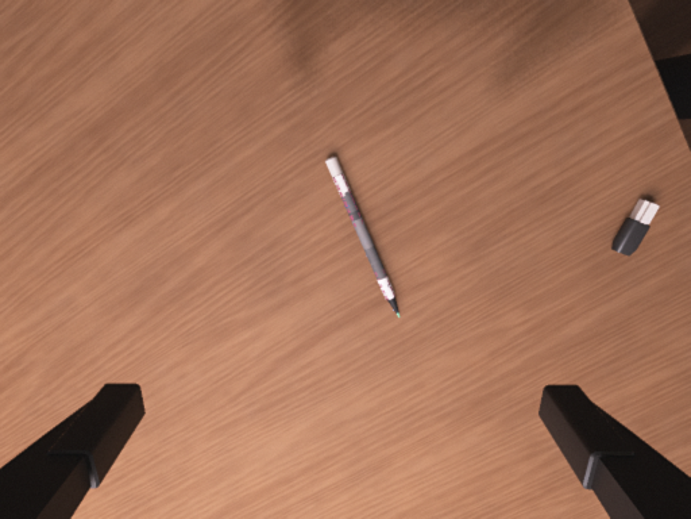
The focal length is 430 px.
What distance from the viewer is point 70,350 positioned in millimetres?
365

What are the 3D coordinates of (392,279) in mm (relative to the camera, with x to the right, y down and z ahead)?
(37, 15, 338)

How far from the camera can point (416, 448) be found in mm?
387

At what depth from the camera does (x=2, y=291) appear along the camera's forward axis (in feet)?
1.145

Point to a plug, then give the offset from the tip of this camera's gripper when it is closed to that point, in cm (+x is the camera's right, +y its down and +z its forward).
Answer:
(634, 227), offset (20.9, -6.0, 19.5)

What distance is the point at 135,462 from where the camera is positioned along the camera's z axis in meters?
0.400

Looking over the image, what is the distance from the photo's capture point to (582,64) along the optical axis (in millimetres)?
287

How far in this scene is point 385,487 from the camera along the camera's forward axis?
401mm

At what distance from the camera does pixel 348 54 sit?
11.38 inches

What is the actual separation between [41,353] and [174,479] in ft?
0.542

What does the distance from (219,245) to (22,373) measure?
217mm

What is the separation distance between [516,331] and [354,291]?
0.136 m

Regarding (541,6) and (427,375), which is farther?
(427,375)

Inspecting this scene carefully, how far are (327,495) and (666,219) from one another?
0.369 meters

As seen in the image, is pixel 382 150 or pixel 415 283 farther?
pixel 415 283

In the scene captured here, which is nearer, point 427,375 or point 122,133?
point 122,133

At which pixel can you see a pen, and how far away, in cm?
(362,231), 31.8 cm

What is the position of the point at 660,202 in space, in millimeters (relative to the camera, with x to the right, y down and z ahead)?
(231, -42, 314)

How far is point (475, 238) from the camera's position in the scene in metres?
0.326
